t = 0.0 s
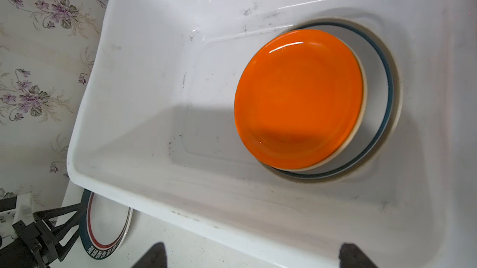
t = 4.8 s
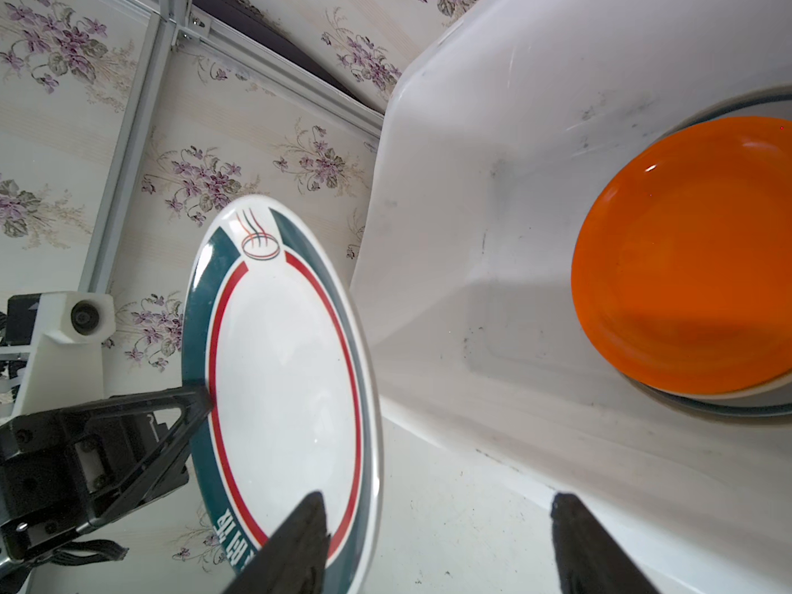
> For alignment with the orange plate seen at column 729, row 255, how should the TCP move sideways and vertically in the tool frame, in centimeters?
Translate 16.6 cm right and 1.3 cm up.
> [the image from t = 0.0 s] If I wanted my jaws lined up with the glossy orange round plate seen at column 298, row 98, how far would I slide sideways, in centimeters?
5.5 cm right or so.
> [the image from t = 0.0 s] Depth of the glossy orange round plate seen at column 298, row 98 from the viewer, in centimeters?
It's about 27.3 cm away.
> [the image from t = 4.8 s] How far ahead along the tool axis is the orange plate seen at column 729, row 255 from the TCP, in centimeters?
The orange plate seen at column 729, row 255: 13.8 cm.
